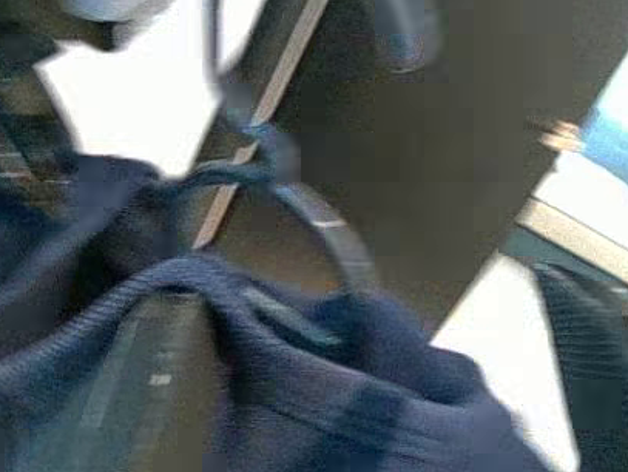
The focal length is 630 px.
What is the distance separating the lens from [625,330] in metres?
0.08

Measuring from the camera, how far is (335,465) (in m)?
0.11

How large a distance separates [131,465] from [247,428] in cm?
4.8

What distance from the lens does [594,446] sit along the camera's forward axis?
0.282ft

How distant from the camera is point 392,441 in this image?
114 millimetres

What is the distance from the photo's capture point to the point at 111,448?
0.07 meters

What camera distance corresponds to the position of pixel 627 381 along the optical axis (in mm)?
80

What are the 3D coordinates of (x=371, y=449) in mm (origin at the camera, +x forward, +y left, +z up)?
(112, -10, -37)

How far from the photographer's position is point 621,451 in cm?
7.9

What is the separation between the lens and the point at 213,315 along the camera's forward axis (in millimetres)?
97

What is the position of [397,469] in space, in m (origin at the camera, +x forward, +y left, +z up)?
(0.118, -0.015, -0.043)

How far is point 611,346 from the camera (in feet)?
0.28

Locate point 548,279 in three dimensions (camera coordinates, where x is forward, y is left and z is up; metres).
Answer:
(0.102, -0.038, -0.007)
